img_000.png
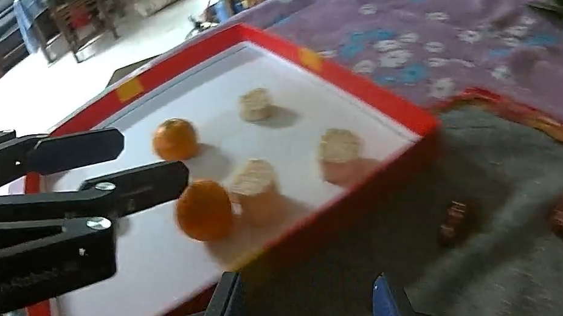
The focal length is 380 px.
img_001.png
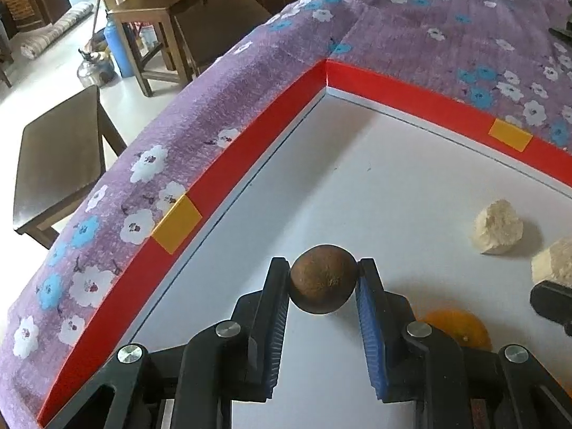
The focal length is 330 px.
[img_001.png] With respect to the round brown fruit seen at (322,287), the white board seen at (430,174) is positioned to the right in the frame.
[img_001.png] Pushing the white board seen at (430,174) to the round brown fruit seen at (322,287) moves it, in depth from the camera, closer
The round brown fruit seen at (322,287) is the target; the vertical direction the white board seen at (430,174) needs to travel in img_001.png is down.
